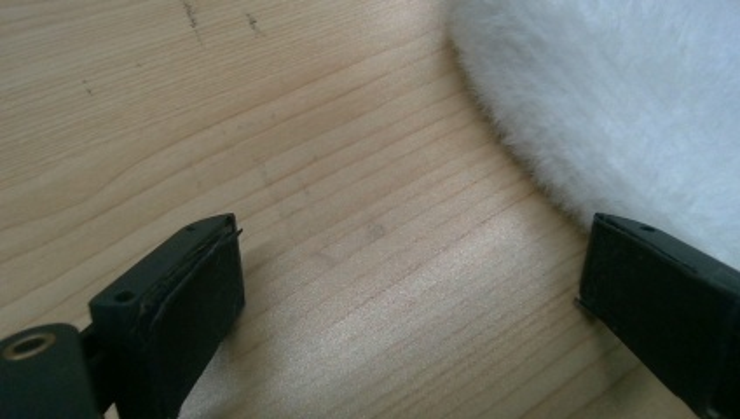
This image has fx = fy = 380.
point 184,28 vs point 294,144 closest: point 294,144
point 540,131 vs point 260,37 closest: point 540,131
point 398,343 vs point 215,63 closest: point 398,343
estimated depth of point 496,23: 0.142 meters
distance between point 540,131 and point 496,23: 0.050 meters
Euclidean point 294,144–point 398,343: 0.069 meters
